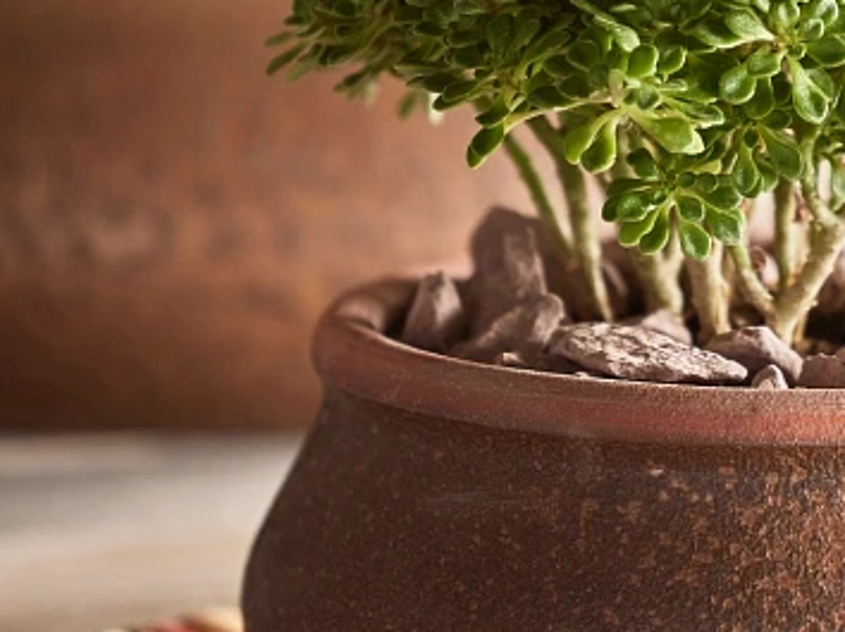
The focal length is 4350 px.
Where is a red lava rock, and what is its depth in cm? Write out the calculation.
Position in the image: (640, 356)
Endpoints: (552, 342), (745, 373)
Span in the image = sqrt((745 - 552)^2 + (373 - 342)^2) = 195 px
Physical span ≈ 3.9 cm
Depth = focal length * physical span / span in the image = 4350 * 3.9 / 195 = 87.0 cm
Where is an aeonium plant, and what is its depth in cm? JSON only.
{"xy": [769, 27], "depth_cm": 82.9}
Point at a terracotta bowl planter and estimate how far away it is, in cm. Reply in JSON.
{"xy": [817, 580], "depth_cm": 82.8}
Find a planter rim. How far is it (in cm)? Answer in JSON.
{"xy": [834, 411], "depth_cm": 82.5}
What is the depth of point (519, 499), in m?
0.845
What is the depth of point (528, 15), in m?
0.842
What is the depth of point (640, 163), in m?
0.834
